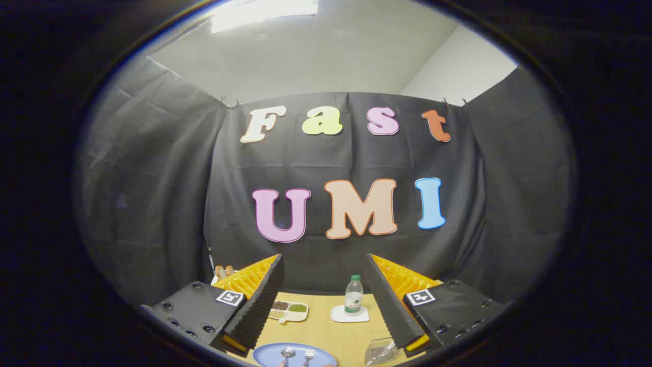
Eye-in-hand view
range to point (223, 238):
737 mm
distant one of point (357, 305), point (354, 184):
point (354, 184)
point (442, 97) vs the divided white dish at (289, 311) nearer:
the divided white dish at (289, 311)
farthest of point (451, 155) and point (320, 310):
point (451, 155)
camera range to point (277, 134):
862 mm
